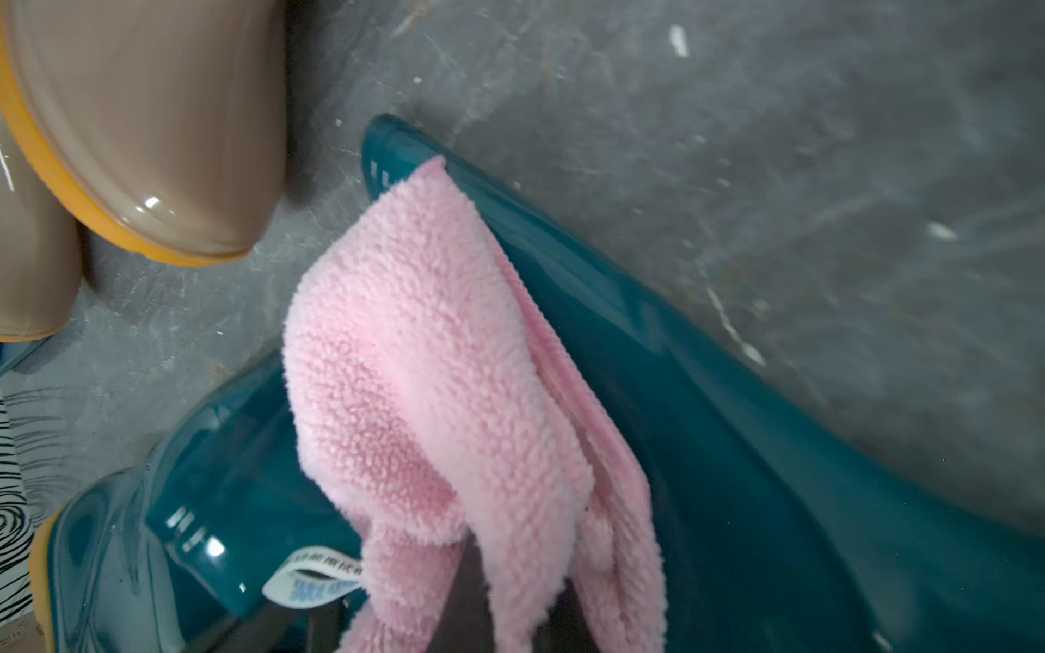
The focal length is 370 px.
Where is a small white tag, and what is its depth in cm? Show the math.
Location: (295, 590)
Opposite edges: (302, 548), (319, 605)
Size in pixels = sqrt((319 - 302)^2 + (605 - 548)^2) = 59 px
Real size ≈ 1.9 cm
Depth = focal length * real size / size in pixels = 370 * 1.9 / 59 = 11.9 cm
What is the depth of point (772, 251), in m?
0.104
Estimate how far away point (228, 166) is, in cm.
13.3
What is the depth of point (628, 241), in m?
0.121
